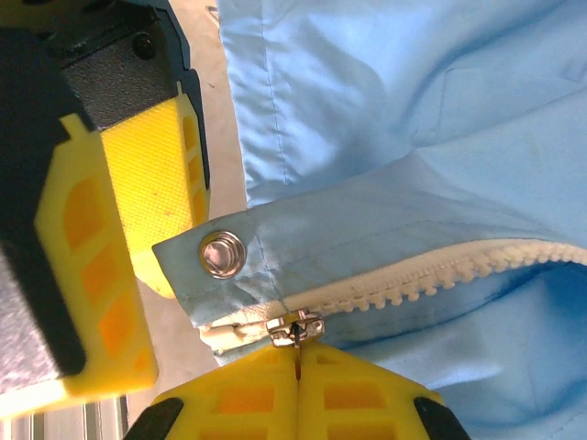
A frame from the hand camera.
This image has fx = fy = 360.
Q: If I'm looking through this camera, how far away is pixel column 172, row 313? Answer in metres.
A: Close to 0.191 metres.
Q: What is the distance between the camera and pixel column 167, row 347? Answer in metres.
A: Maybe 0.186 metres.
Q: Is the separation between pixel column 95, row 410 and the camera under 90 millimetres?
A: no
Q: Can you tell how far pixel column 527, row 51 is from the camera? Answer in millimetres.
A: 182 millimetres from the camera.
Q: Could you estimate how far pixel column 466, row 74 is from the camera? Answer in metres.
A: Somewhere near 0.182 metres.
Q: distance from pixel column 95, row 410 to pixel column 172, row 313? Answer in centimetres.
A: About 6.0 centimetres apart.
